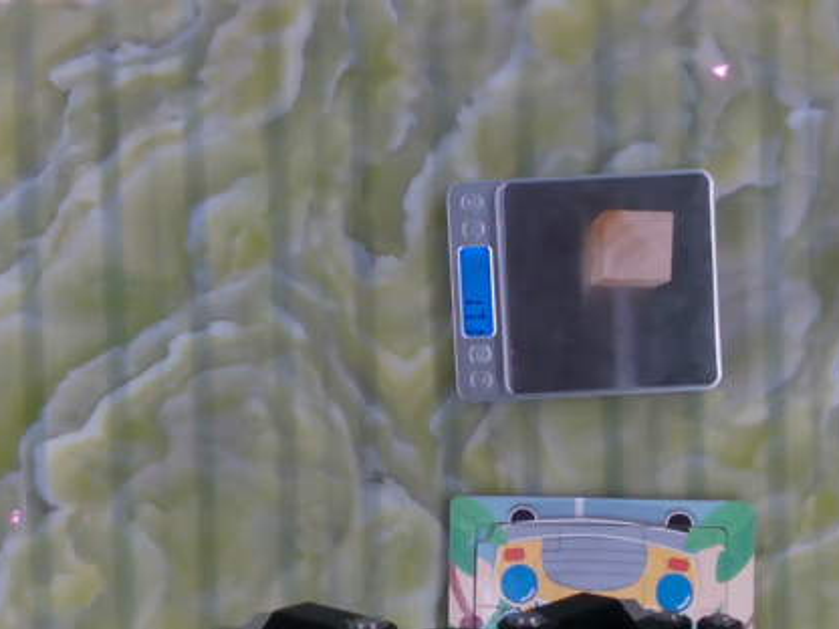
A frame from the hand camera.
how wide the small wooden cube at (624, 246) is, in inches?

Approx. 1.5 inches.

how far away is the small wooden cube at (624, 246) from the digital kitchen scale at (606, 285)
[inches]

Approx. 1.3 inches.

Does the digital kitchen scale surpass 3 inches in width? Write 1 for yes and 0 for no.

1

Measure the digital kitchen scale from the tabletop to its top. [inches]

Approx. 1.8 inches.

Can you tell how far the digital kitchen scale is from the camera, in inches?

Approx. 17.0 inches.

